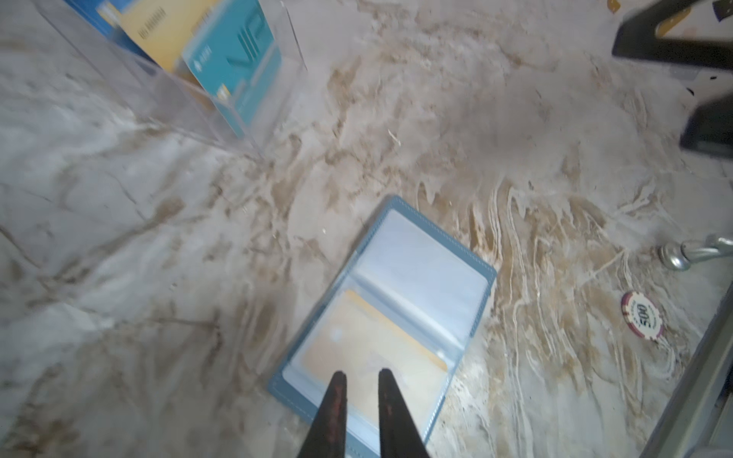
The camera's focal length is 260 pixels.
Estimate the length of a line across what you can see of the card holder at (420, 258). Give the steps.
Actual size ≈ 10.4 cm
Opposite edges: (322, 295), (452, 379)
Size in the image = √((452 − 322)² + (379 − 295)²) = 155 px
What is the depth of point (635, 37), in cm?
13.1
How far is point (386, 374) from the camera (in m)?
0.091
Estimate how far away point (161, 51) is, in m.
0.157
